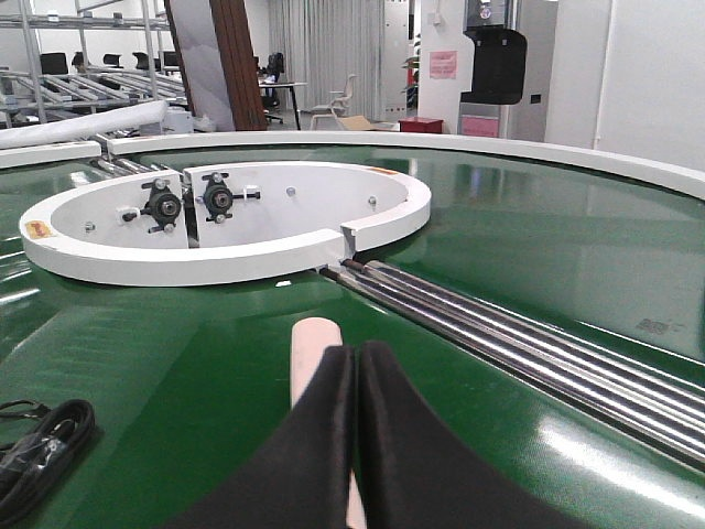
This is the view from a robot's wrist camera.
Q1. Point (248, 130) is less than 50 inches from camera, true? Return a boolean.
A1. False

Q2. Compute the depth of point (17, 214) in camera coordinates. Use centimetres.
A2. Estimated at 94.7 centimetres.

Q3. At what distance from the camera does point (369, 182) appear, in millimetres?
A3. 1095 millimetres or so.

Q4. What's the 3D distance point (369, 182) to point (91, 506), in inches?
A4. I'd say 33.0 inches.

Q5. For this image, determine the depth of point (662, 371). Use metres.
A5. Depth: 0.466 metres.

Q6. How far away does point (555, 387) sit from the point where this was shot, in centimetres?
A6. Its depth is about 44.2 centimetres.

